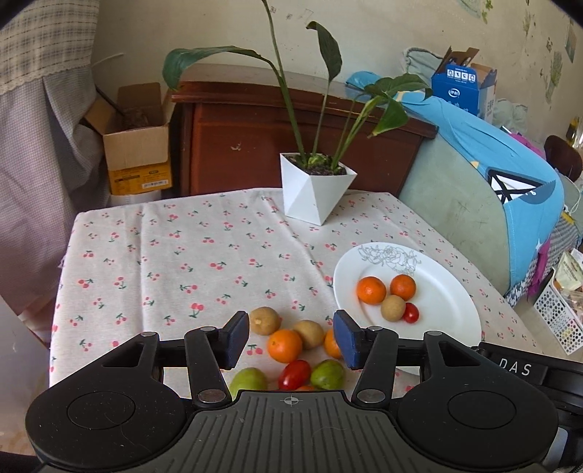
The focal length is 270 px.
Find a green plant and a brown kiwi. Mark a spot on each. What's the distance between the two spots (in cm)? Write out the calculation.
Green plant: pixel (316, 191), depth ≈ 35.1 cm
Brown kiwi: pixel (392, 307), depth ≈ 26.2 cm
Offset across the image ≈ 15.4 cm
Depth offset = 35.1 - 26.2 = 8.9 cm
Total distance = sqrt(offset across the image^2 + depth offset^2) = sqrt(15.4^2 + 8.9^2) = 17.8 cm
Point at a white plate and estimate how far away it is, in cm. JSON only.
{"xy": [448, 291], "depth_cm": 32.1}
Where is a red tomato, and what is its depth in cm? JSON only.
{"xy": [294, 374], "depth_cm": 19.7}
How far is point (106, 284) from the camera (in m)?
0.230
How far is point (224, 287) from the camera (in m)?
0.271
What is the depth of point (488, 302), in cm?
32.8
